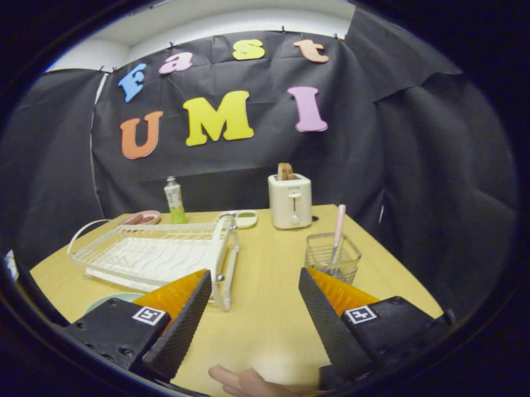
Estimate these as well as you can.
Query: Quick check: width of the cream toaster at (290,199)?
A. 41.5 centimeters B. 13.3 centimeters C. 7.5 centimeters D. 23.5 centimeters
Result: B. 13.3 centimeters
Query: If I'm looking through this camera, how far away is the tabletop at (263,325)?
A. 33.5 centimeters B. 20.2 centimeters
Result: B. 20.2 centimeters
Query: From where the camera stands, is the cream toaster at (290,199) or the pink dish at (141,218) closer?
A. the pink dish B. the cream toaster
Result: B. the cream toaster
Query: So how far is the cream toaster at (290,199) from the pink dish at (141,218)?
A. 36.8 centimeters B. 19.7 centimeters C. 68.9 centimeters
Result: C. 68.9 centimeters
